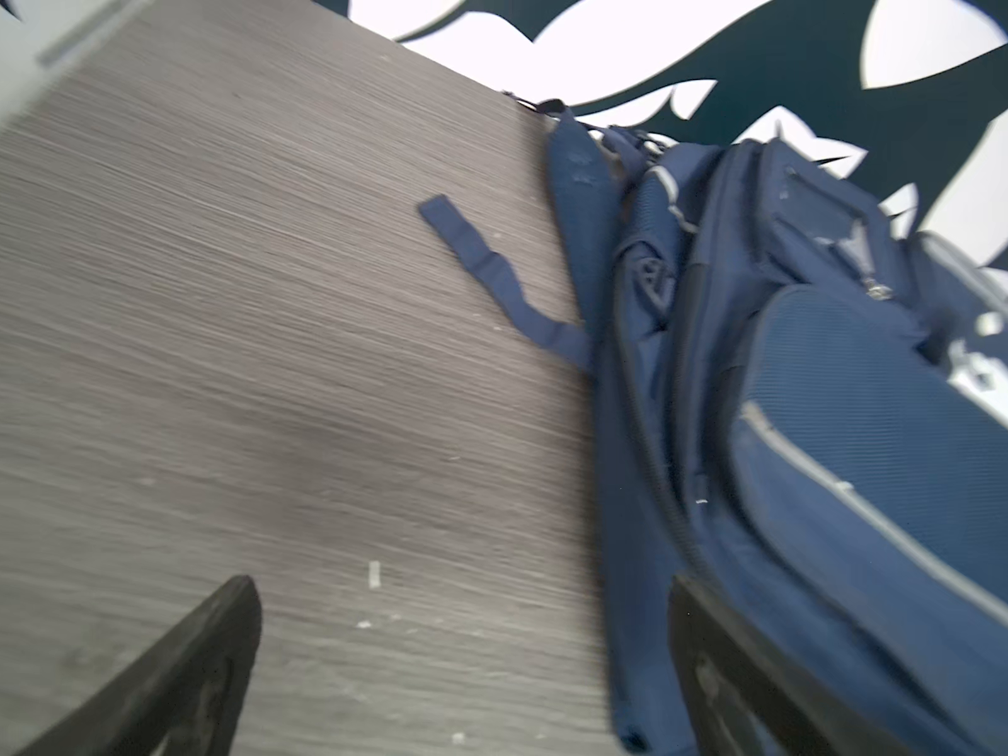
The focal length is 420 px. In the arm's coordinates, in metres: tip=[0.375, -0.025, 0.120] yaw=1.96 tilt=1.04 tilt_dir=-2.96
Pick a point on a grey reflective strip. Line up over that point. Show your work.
Grey reflective strip: pixel (932, 565)
Going straight down, the gripper lands at: (377, 618)
Offset right in the image ≈ 0.231 m
Offset up in the image ≈ 0.017 m
Image right, in the arm's axes = (cos(yaw), sin(yaw)) = (cos(1.96), sin(1.96)) = (-0.379, 0.925)
Image up, in the arm's axes = (-sin(yaw), cos(yaw)) = (-0.925, -0.379)
Move = offset right × image right + offset up × image up = 0.231 × (-0.379, 0.925) + 0.017 × (-0.925, -0.379) = (-0.103, 0.207) m
New position = tip + move = (0.375, -0.025) + (-0.103, 0.207) = (0.272, 0.182) m
Length of the move = √((-0.103)² + 0.207²) = 0.231 m
Already lined up (within 0.02 m)? 0.231 ≥ 0.02, so no
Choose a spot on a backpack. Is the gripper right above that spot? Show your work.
Backpack: pixel (811, 476)
Going straight down, the gripper lands at: (377, 618)
Offset right in the image ≈ 0.181 m
Offset up in the image ≈ 0.051 m
Image right, in the arm's axes = (cos(yaw), sin(yaw)) = (cos(1.96), sin(1.96)) = (-0.379, 0.925)
Image up, in the arm's axes = (-sin(yaw), cos(yaw)) = (-0.925, -0.379)
Move = offset right × image right + offset up × image up = 0.181 × (-0.379, 0.925) + 0.051 × (-0.925, -0.379) = (-0.116, 0.148) m
New position = tip + move = (0.375, -0.025) + (-0.116, 0.148) = (0.259, 0.123) m
Length of the move = √((-0.116)² + 0.148²) = 0.188 m
Lined up (within 0.02 m)? 0.188 ≥ 0.02, so no
